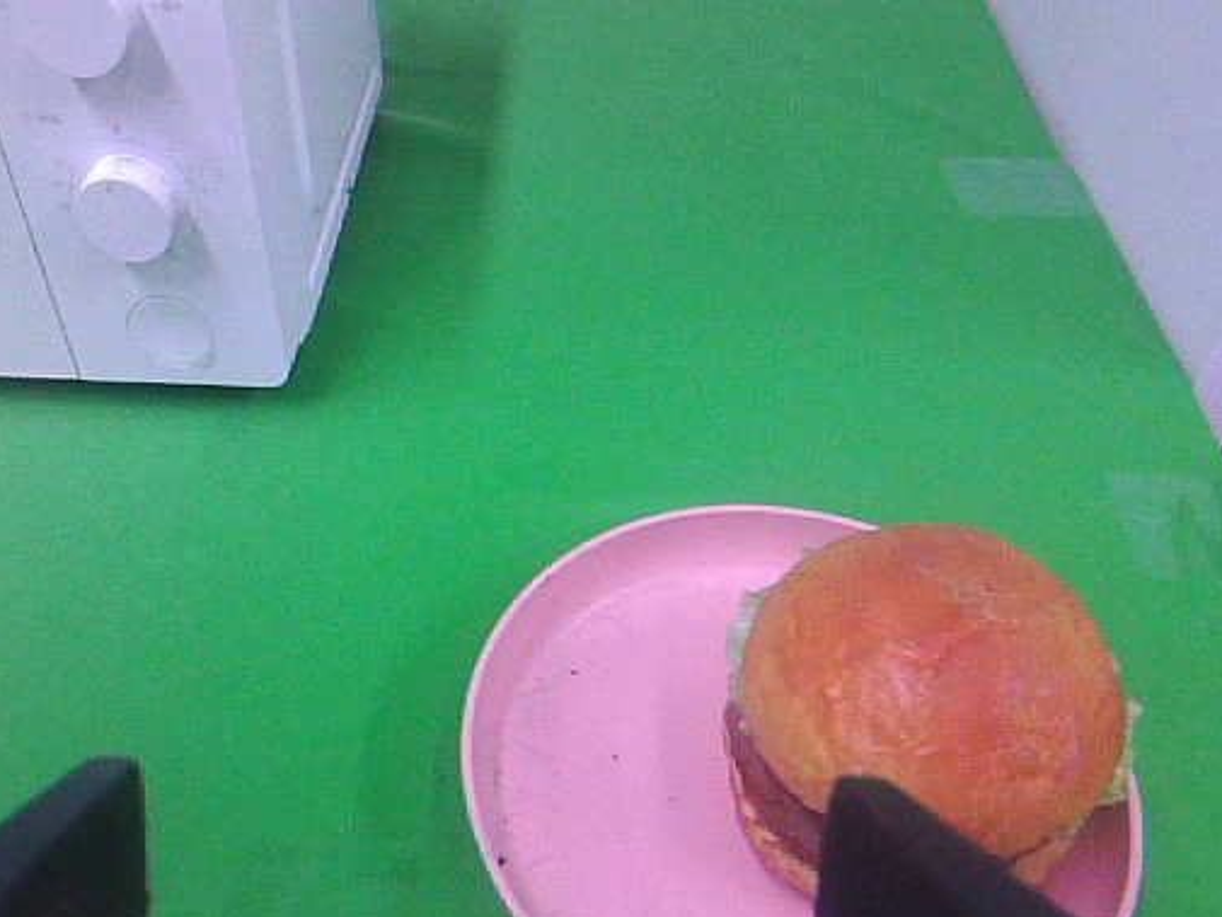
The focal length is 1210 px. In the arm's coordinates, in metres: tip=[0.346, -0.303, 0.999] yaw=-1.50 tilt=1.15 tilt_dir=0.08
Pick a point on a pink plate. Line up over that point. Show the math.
Pink plate: pixel (615, 751)
Where the gripper would land: below the picture
Offset right in the picture ≈ 0.042 m
Offset up in the picture ≈ 0.169 m
Picture right, in the arm's axes = (cos(yaw), sin(yaw)) = (cos(-1.50), sin(-1.50)) = (0.071, -0.997)
Picture up, in the arm's axes = (-sin(yaw), cos(yaw)) = (0.997, 0.071)
Move = offset right · picture right + offset up · picture up = 0.042 · (0.071, -0.997) + 0.169 · (0.997, 0.071) = (0.171, -0.030) m
Goal = tip + move = (0.346, -0.303) + (0.171, -0.030) = (0.517, -0.333) m
Length of the move = √(0.171² + (-0.030)²) = 0.174 m
Lined up to begin with (within 0.02 m)? 0.174 ≥ 0.02, so no
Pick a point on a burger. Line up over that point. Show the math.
Burger: pixel (927, 690)
Where the gripper would land: below the picture
Offset right in the picture ≈ 0.104 m
Offset up in the picture ≈ 0.113 m
Picture right, in the arm's axes = (cos(yaw), sin(yaw)) = (cos(-1.50), sin(-1.50)) = (0.071, -0.997)
Picture up, in the arm's axes = (-sin(yaw), cos(yaw)) = (0.997, 0.071)
Move = offset right · picture right + offset up · picture up = 0.104 · (0.071, -0.997) + 0.113 · (0.997, 0.071) = (0.120, -0.096) m
Goal = tip + move = (0.346, -0.303) + (0.120, -0.096) = (0.466, -0.399) m
Length of the move = √(0.120² + (-0.096)²) = 0.154 m
Lined up to begin with (within 0.02 m)? 0.154 ≥ 0.02, so no
